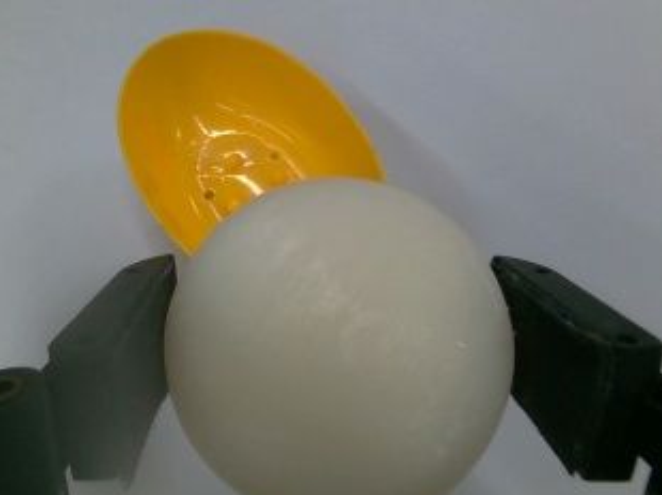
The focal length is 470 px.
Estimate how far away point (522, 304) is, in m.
0.083
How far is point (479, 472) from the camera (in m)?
0.162
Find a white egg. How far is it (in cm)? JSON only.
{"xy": [340, 331], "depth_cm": 7.2}
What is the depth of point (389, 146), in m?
0.213
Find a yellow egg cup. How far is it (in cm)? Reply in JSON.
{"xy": [238, 126], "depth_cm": 19.5}
